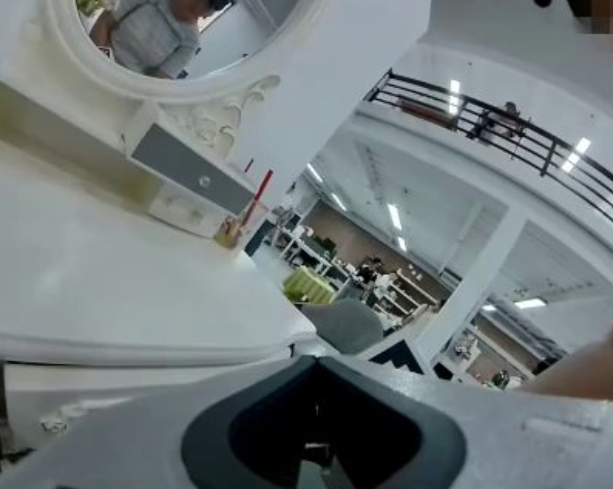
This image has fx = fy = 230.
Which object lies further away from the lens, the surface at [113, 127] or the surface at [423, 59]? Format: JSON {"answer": "surface at [423, 59]"}
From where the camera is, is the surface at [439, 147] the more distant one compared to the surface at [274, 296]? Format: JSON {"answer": true}
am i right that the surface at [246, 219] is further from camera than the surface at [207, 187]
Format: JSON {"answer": true}
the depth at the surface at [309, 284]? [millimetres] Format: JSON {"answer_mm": 3030}
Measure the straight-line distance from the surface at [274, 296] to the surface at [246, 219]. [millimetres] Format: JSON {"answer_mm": 198}
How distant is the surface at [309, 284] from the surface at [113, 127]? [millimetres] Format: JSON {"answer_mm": 2826}
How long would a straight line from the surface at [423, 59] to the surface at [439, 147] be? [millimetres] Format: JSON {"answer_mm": 3029}
